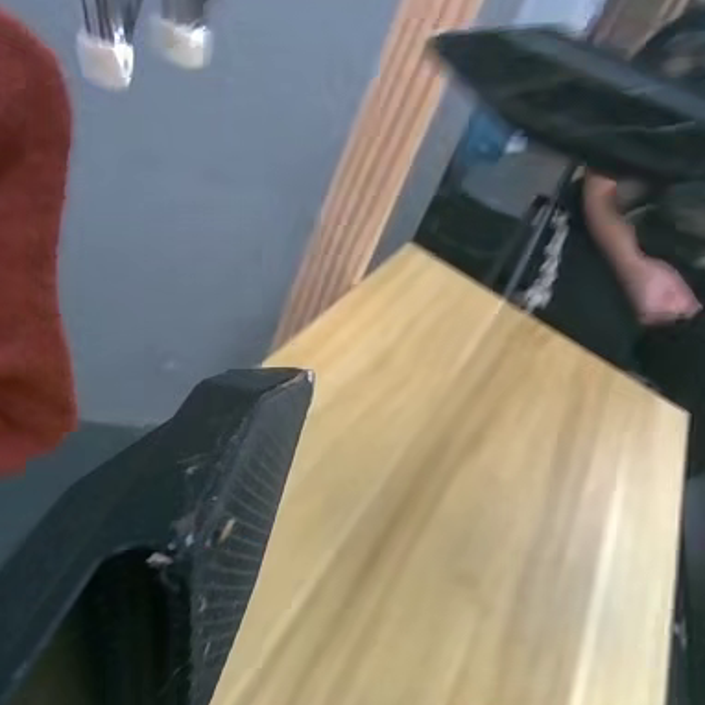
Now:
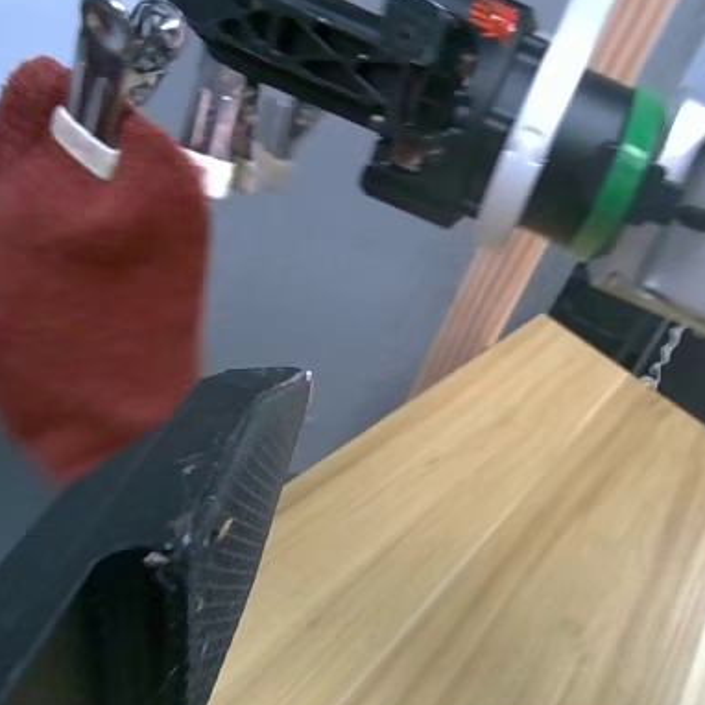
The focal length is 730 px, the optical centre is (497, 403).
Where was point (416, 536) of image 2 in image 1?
[296, 502]
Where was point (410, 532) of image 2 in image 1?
[289, 498]
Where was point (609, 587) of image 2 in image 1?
[505, 531]
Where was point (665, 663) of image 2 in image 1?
[565, 601]
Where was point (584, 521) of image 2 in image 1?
[473, 464]
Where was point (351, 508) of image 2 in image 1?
hidden
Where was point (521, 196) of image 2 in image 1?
moved
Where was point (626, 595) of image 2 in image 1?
[522, 536]
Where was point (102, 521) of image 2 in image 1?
on the gripper
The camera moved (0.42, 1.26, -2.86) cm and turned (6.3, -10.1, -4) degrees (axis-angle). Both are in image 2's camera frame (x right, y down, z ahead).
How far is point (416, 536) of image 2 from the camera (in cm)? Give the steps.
In image 1: (296, 502)
Lens distortion: small
Corrected for the turn = (296, 502) rotated by (-6.3, 10.1, 4) degrees = (418, 571)
Parallax in y = 571 - 536 = 35 px
Pixels from centre = 571 - 403 = 168 px
Depth = (focal length · move down - pixels from centre · move ahead) / parallax = (730 · 1.26 - 168 · (-2.86)) / 35 = (919.8 - (-480.48)) / 35 = 1400.28 / 35 = 40.0 cm
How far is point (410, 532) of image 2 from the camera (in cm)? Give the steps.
In image 1: (289, 498)
Lens distortion: small
Corrected for the turn = (289, 498) rotated by (-6.3, 10.1, 4) degrees = (411, 566)
Parallax in y = 566 - 532 = 34 px
Pixels from centre = 566 - 403 = 163 px
Depth = (focal length · move down - pixels from centre · move ahead) / parallax = (730 · 1.26 - 163 · (-2.86)) / 34 = (919.8 - (-466.18)) / 34 = 1385.98 / 34 = 40.8 cm
